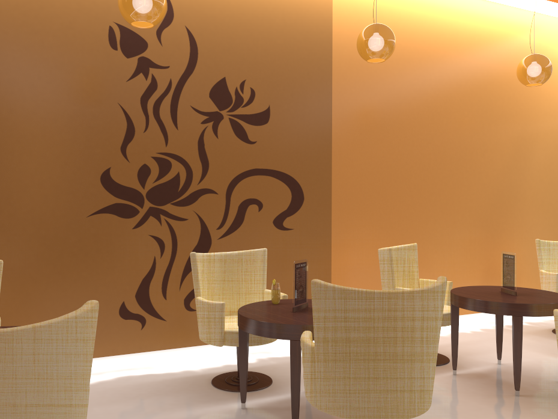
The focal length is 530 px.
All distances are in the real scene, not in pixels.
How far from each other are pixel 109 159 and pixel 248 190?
131 cm

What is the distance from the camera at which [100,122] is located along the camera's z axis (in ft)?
14.5

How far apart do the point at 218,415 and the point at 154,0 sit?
2.65 meters

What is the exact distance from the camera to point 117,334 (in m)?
4.51

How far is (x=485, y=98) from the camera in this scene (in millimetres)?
6471

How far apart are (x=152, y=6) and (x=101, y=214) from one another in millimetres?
1924

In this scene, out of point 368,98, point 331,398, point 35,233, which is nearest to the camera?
point 331,398

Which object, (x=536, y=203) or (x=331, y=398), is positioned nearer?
(x=331, y=398)

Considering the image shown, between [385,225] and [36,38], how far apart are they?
3.81 meters

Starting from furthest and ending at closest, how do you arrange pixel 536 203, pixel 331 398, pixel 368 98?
pixel 536 203 > pixel 368 98 > pixel 331 398

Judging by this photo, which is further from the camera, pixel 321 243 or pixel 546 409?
pixel 321 243

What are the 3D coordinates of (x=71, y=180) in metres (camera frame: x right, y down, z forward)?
(-1.70, -0.24, 4.33)

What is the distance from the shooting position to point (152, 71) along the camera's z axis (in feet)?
15.2

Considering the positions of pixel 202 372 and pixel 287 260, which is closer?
pixel 202 372

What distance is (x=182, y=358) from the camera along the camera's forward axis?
4.79 meters

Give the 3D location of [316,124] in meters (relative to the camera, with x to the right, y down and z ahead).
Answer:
(0.38, -0.86, 5.40)

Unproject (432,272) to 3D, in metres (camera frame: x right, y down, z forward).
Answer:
(1.75, 0.72, 6.11)

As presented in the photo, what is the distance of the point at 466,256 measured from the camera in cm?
635

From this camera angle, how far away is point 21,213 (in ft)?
13.7

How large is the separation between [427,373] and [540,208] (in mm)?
5108

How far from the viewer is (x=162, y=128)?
4.67m

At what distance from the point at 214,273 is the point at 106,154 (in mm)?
1357

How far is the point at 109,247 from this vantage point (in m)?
4.48
